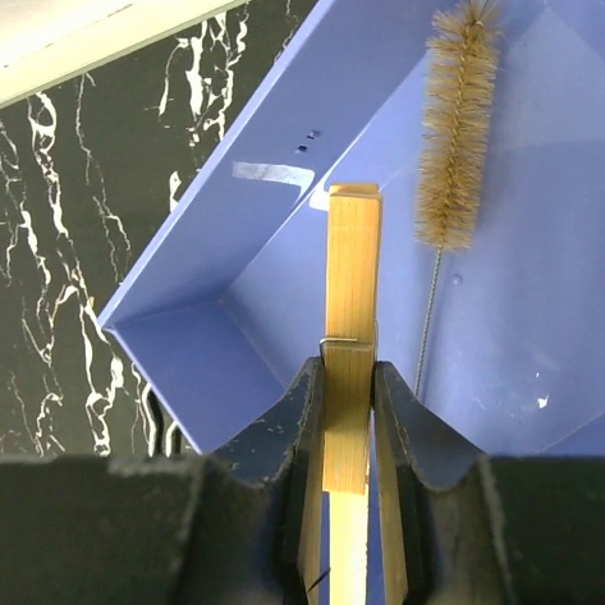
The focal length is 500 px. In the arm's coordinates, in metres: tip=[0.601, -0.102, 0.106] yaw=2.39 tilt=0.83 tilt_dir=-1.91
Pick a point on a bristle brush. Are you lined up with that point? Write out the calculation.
Bristle brush: at (461, 78)
Going straight down, the gripper lands at: (430, 325)
Error right in the picture ≈ 0.018 m
Error up in the picture ≈ 0.096 m
Picture right, in the arm's axes = (cos(yaw), sin(yaw)) = (cos(2.39), sin(2.39)) = (-0.731, 0.683)
Picture up, in the arm's axes = (-sin(yaw), cos(yaw)) = (-0.683, -0.731)
Move = error right × picture right + error up × picture up = 0.018 × (-0.731, 0.683) + 0.096 × (-0.683, -0.731) = (-0.079, -0.058) m
Target = tip + move = (0.601, -0.102) + (-0.079, -0.058) = (0.522, -0.160) m
Length of the move = √((-0.079)² + (-0.058)²) = 0.098 m
Lined up (within 0.02 m)? 0.098 ≥ 0.02, so no
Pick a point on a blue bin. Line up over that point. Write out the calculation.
Blue bin: at (597, 331)
Going straight down, the gripper lands at: (430, 325)
Error right in the picture ≈ 0.067 m
Error up in the picture ≈ 0.001 m
Picture right, in the arm's axes = (cos(yaw), sin(yaw)) = (cos(2.39), sin(2.39)) = (-0.731, 0.683)
Picture up, in the arm's axes = (-sin(yaw), cos(yaw)) = (-0.683, -0.731)
Move = error right × picture right + error up × picture up = 0.067 × (-0.731, 0.683) + 0.001 × (-0.683, -0.731) = (-0.050, 0.045) m
Target = tip + move = (0.601, -0.102) + (-0.050, 0.045) = (0.551, -0.057) m
Length of the move = √((-0.050)² + 0.045²) = 0.067 m
Lined up already (within 0.02 m)? 0.067 ≥ 0.02, so no
